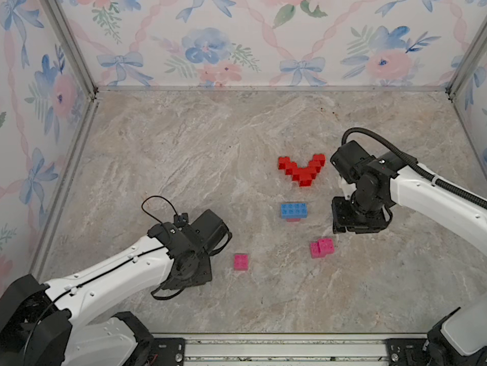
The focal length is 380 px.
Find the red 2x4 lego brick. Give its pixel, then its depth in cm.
(299, 173), 100.9 cm
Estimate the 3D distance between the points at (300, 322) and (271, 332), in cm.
6.5
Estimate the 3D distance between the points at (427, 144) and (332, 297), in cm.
53.3
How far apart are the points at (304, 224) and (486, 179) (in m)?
0.559
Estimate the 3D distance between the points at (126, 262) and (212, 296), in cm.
36.4
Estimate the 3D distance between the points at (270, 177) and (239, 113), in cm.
24.6
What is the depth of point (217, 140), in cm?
110.2
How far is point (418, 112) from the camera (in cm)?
117.8
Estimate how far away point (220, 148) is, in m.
1.088
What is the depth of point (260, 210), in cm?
97.0
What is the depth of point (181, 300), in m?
0.832
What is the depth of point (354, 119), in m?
1.160
